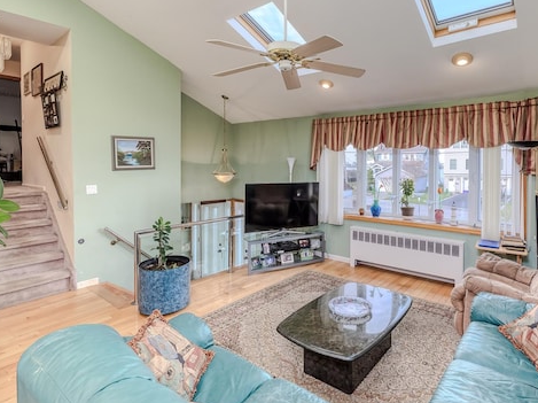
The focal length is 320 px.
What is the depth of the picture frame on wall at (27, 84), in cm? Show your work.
Opposite edges: (26, 72), (26, 96)
Physical span ~ 35.8 cm
Apparent span = 96 - 72 = 24 px
Distance from the camera = focal length * physical span / apparent span = 320 * 35.8 / 24 = 477.3 cm
